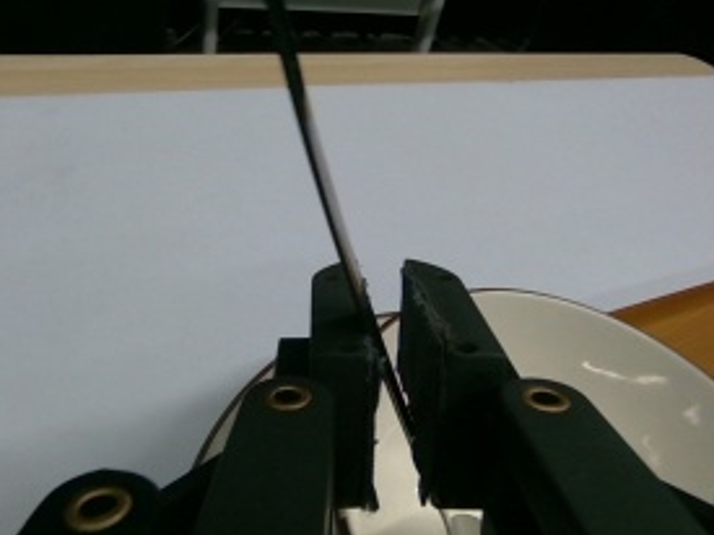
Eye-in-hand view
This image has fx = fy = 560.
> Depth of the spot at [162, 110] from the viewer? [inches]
12.8 in
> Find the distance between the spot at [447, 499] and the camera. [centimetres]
8.0 cm
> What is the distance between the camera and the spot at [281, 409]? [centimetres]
6.7 cm
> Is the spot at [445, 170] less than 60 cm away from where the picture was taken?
yes
